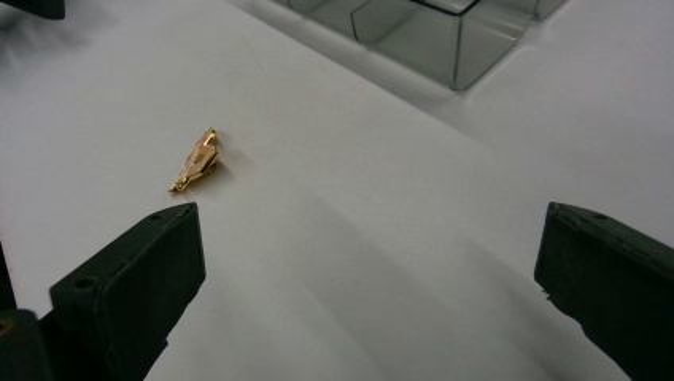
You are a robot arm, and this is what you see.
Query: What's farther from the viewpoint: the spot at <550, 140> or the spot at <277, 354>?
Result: the spot at <550, 140>
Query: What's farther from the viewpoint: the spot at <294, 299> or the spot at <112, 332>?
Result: the spot at <294, 299>
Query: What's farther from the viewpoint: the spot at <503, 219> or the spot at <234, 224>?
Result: the spot at <234, 224>
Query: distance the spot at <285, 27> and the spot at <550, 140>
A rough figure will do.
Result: approximately 7 in
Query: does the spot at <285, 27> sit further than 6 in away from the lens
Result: yes
